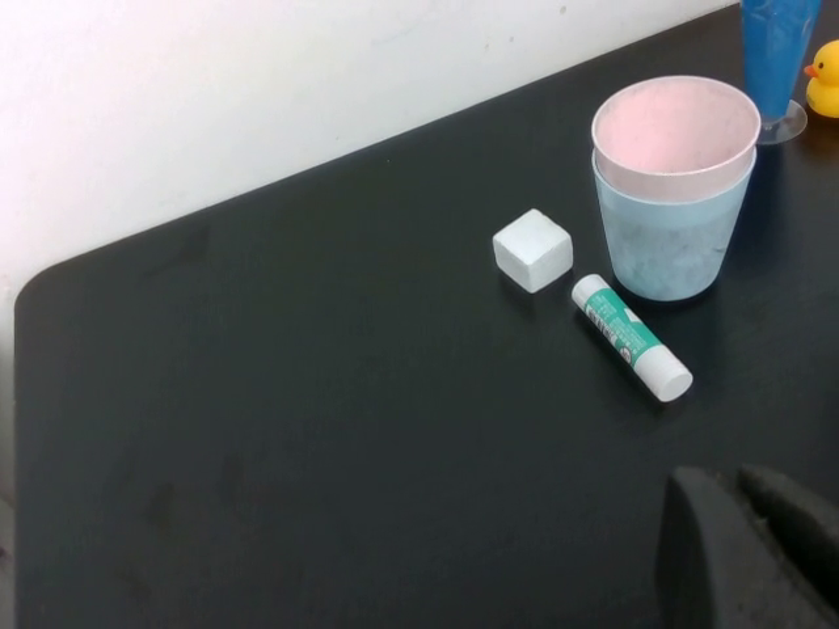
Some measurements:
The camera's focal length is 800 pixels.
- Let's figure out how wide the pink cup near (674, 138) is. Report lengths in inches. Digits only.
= 3
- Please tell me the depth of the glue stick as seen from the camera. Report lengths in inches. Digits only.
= 16
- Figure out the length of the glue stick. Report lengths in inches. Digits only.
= 3
